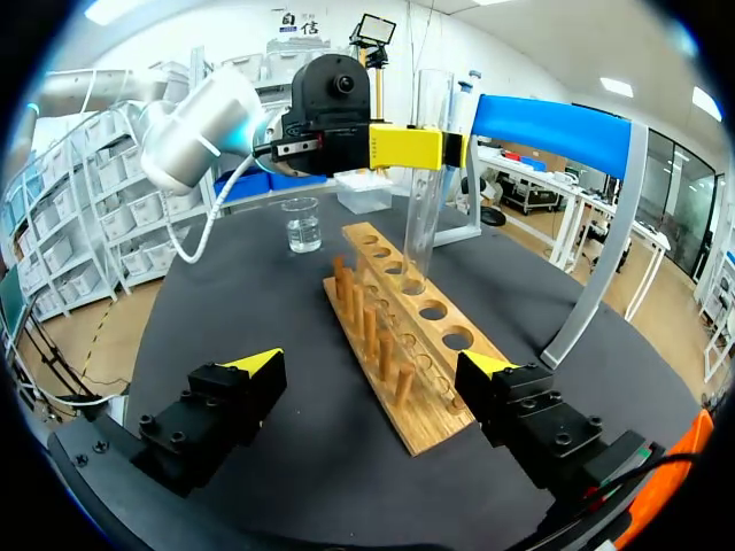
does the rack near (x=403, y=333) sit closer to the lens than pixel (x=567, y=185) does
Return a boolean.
true
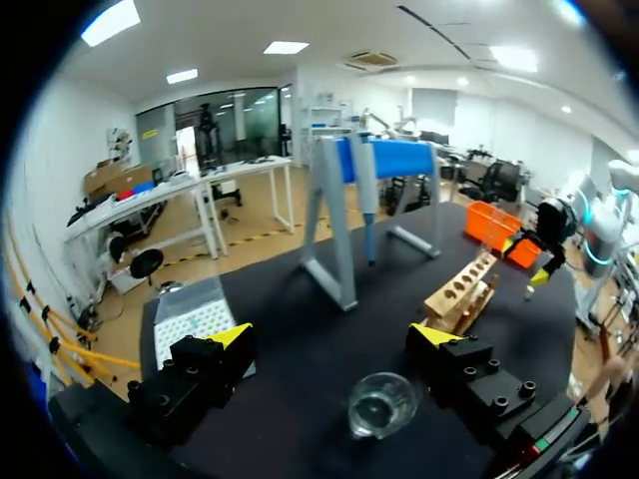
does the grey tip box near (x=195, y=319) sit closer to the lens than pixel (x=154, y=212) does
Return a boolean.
true
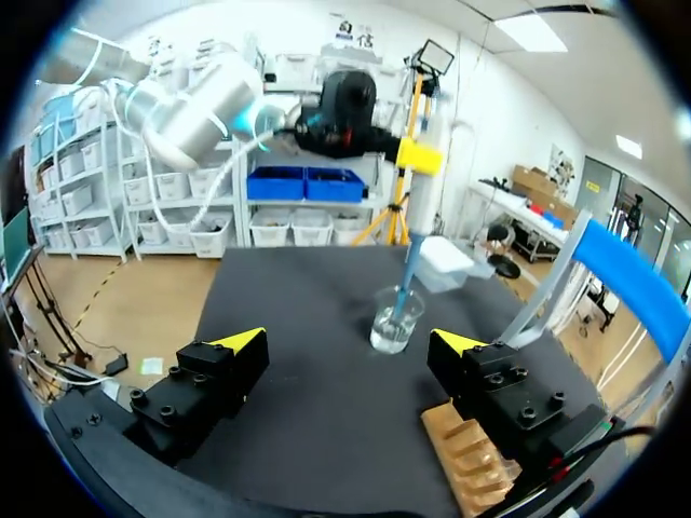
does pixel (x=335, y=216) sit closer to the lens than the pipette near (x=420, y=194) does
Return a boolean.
false
